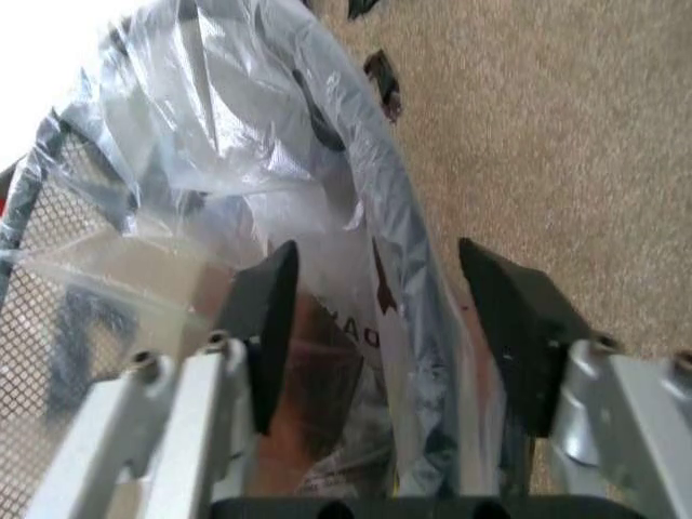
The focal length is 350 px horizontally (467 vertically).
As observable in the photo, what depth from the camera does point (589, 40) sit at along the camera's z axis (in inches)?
11.84

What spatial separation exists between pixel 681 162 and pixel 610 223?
0.06 m

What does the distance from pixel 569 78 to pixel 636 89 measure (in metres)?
0.05

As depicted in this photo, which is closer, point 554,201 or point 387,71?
point 554,201

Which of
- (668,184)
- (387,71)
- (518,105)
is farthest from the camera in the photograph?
(387,71)

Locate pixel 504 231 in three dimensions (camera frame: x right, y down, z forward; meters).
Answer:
(0.145, -0.021, 0.312)

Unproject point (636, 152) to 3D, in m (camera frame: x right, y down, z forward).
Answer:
(0.233, -0.066, 0.274)

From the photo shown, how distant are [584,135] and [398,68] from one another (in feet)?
0.61

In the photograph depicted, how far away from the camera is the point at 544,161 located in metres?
0.30

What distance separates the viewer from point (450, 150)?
13.61 inches

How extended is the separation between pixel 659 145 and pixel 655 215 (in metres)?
0.04

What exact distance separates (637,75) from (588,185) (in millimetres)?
76

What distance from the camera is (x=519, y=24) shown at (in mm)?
330

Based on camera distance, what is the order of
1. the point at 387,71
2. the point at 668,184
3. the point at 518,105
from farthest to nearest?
1. the point at 387,71
2. the point at 518,105
3. the point at 668,184

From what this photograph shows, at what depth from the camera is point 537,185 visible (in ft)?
1.00

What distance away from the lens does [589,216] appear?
0.28 m

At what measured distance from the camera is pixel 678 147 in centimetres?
26.2

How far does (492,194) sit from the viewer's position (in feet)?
1.06

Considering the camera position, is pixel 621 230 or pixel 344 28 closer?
pixel 621 230

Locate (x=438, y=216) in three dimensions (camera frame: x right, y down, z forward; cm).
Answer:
(9.3, -3.4, 34.2)

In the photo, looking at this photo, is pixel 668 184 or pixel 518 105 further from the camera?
pixel 518 105

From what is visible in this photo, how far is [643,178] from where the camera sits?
0.884 feet

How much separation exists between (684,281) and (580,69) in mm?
151
